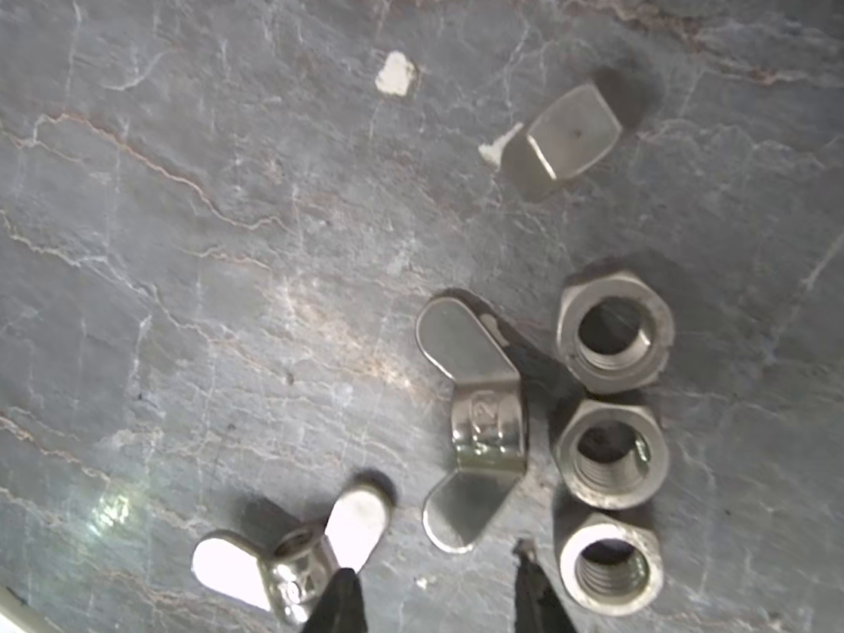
<question>Should someone who says the hex nut near column 610, row 566 appears right of the gripper in the wrist camera view be corrected?</question>
<answer>no</answer>
<question>A tray lid slides in from the camera's right side. Which is hidden first: the wing nut near column 290, row 570 or the hex nut near column 610, row 566?</question>
<answer>the hex nut</answer>
